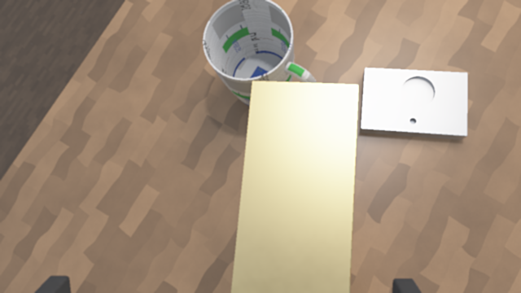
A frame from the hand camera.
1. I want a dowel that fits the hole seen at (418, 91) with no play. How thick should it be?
Around 0.031 metres.
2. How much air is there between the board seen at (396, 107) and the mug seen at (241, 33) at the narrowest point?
Around 0.050 metres.
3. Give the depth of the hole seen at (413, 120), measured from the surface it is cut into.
Around 0.008 metres.
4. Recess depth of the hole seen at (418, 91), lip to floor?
Around 0.007 metres.
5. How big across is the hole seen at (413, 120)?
Around 0.007 metres.
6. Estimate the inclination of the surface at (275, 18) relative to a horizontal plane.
Around 88°.
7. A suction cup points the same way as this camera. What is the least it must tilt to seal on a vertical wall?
Around 75°.
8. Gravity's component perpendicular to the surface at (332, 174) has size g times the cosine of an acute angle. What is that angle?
Around 0°.
